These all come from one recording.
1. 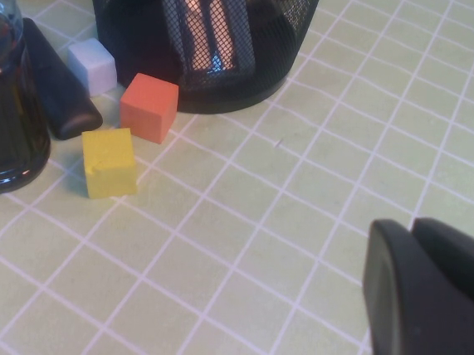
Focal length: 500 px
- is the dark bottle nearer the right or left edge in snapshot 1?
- Left
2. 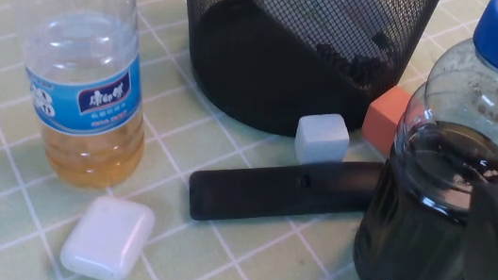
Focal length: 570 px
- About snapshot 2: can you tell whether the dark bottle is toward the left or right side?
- Right
